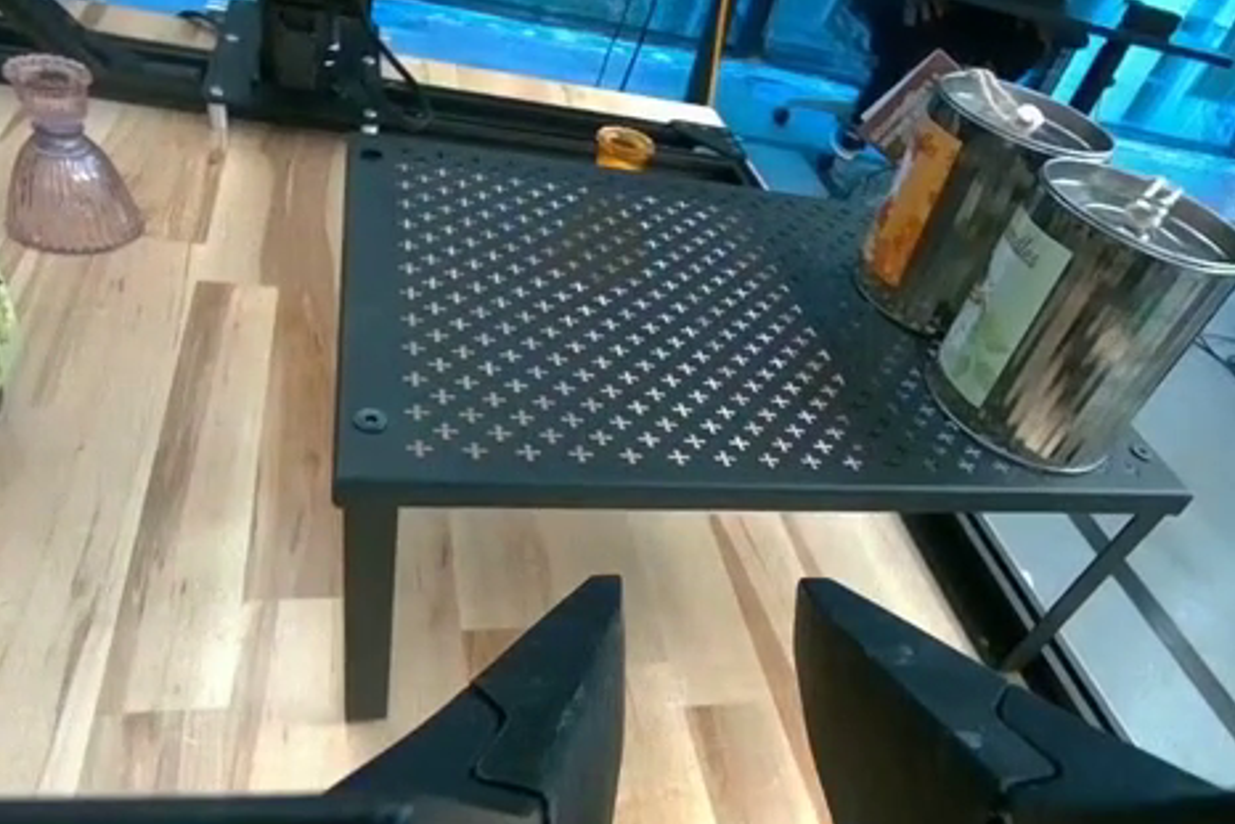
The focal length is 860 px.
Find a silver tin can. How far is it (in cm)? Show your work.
Pixel: (1117, 266)
Endpoints: (993, 259), (1167, 371)
Apparent size = √((1167 − 993)² + (371 − 259)²) = 207 px
Physical size ≈ 7.0 cm
Depth = focal length × physical size ÷ apparent size = 860 × 7.0 ÷ 207 = 29.1 cm
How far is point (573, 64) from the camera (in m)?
3.388
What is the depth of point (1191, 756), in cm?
153.8
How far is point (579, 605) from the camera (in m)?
0.095
